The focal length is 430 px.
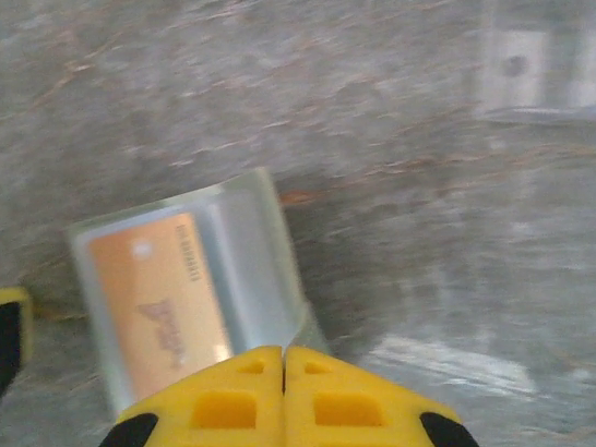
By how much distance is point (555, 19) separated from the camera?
0.15 meters

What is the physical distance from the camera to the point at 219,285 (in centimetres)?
17.5

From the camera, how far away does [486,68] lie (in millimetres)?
156

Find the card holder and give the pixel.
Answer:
(251, 258)

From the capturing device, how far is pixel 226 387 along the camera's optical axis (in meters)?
0.07

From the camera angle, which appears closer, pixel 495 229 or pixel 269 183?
pixel 495 229

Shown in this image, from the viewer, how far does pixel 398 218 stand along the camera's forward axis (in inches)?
6.81

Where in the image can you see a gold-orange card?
(156, 303)

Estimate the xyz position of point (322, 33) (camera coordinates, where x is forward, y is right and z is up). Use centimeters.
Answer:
(17.0, 1.0, 7.7)

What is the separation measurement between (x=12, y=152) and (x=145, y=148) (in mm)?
83

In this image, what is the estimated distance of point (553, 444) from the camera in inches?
6.72

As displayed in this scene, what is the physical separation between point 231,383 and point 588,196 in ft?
0.48

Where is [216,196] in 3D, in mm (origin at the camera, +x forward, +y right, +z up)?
(181, -35, 12)

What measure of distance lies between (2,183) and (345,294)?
7.60 inches

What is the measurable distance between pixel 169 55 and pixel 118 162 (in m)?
0.06

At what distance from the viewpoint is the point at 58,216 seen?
0.717 ft

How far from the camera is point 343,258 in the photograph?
182 millimetres

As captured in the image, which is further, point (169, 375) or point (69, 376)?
point (69, 376)
